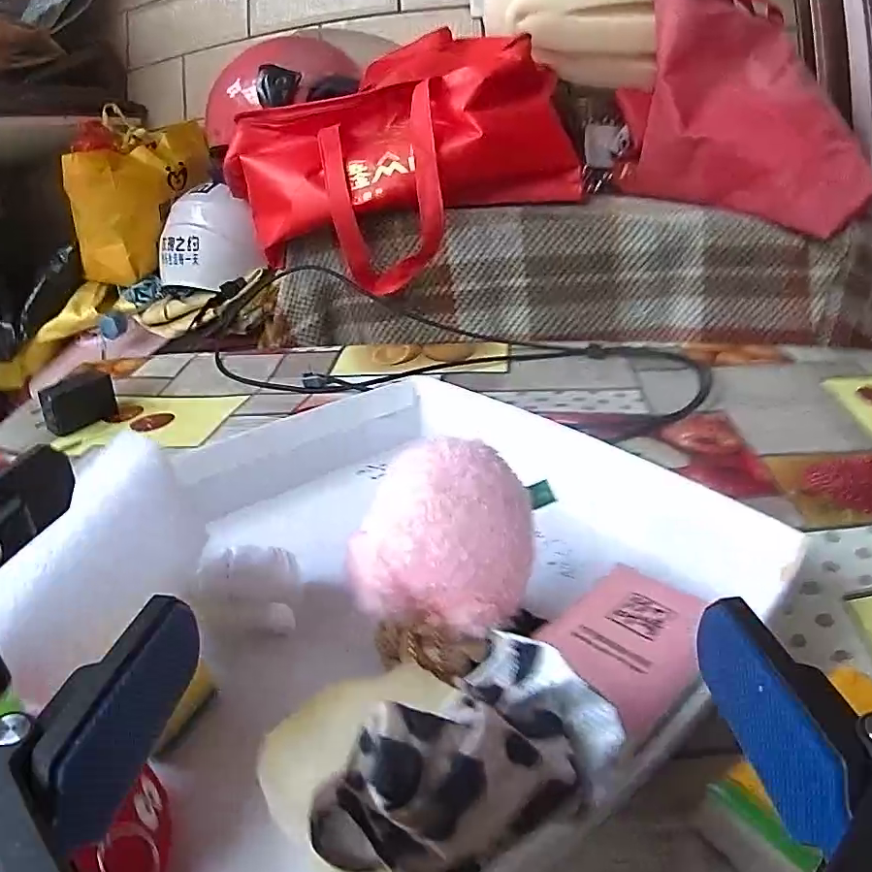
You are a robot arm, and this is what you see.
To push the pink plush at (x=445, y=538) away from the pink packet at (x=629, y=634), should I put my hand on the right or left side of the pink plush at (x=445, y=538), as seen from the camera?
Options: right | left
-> right
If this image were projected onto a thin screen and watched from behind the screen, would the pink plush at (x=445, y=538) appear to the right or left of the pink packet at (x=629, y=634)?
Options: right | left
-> right
